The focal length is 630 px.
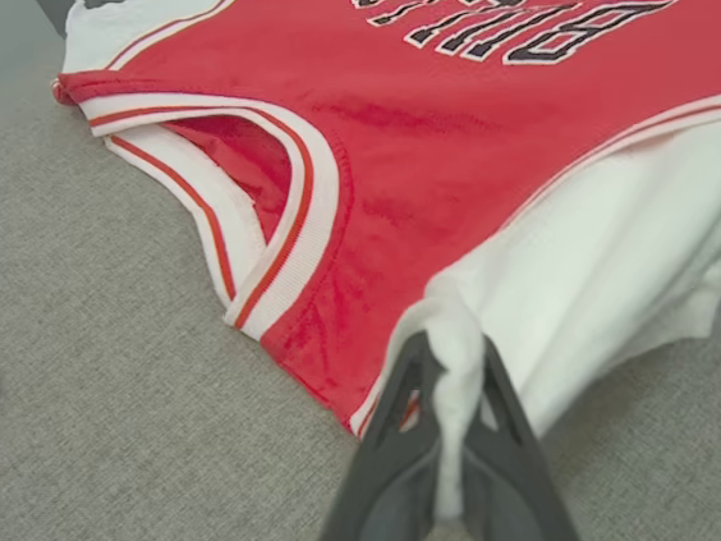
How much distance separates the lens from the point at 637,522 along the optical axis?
177mm

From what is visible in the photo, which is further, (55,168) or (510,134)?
(55,168)

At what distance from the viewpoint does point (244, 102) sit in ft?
0.942

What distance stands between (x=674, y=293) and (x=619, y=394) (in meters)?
0.071

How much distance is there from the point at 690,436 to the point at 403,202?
128mm

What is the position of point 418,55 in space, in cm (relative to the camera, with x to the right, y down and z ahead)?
(2.6, -9.4, 28.1)

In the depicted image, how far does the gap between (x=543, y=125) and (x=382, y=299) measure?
0.293 feet

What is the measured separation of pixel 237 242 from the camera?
25.2cm

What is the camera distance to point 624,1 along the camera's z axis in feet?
0.872

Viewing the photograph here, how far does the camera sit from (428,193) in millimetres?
233

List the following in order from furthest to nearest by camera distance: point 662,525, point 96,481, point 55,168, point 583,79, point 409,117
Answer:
point 55,168, point 409,117, point 583,79, point 96,481, point 662,525

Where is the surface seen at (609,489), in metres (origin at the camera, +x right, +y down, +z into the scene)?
(0.077, 0.068, 0.182)

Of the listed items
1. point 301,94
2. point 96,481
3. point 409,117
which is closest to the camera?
point 96,481

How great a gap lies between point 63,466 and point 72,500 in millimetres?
14

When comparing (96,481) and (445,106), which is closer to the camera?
(96,481)

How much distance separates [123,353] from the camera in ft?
0.787

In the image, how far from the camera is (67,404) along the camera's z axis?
0.232 meters

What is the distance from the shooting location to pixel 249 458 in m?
0.206

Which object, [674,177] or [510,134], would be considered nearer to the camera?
[674,177]

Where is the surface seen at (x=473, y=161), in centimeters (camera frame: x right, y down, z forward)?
(4.3, -4.1, 23.5)

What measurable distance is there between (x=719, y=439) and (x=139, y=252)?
23.0 cm

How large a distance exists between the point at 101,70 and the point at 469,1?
0.184m

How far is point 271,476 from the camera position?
0.660ft
